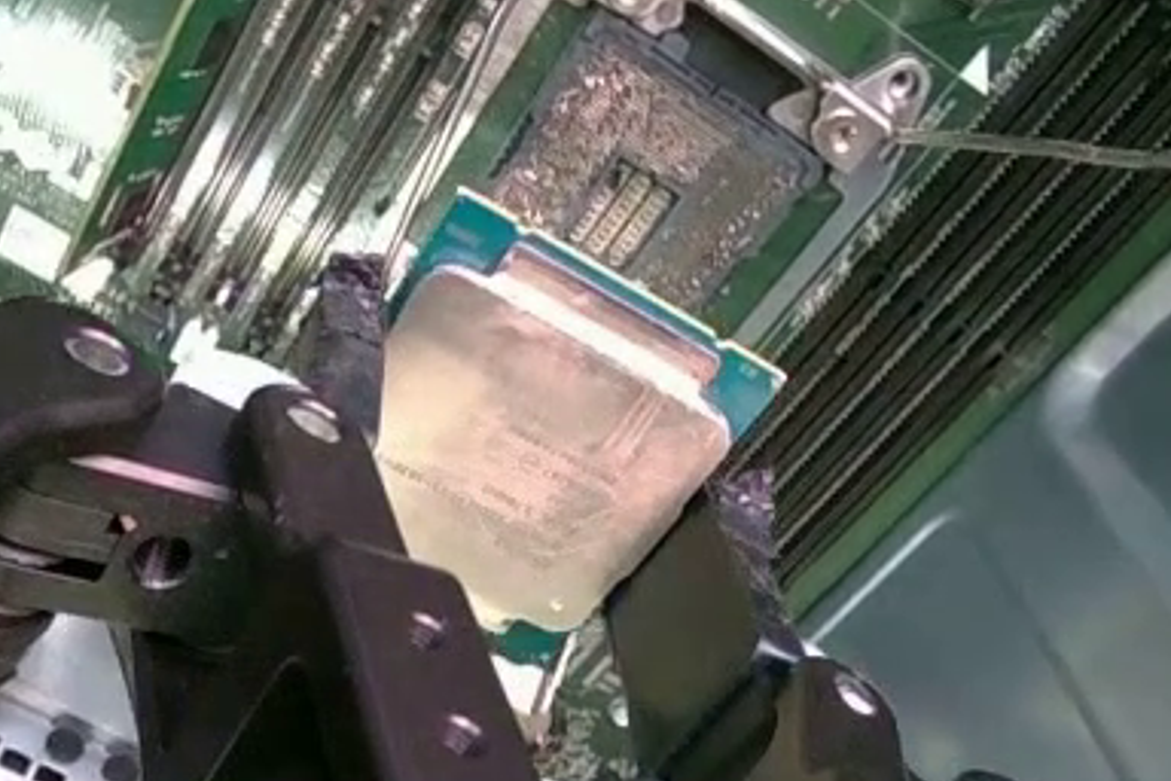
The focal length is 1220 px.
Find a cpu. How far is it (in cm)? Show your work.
Position in the image: (553, 440)
Endpoints: (386, 339), (673, 524)
Size in pixels = sqrt((673 - 386)^2 + (524 - 339)^2) = 341 px
Physical size ≈ 4.3 cm
Distance = focal length * physical size / size in pixels = 1220 * 4.3 / 341 = 15.4 cm
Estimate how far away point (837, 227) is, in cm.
22.7
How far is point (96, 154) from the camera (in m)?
0.232
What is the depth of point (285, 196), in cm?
23.0
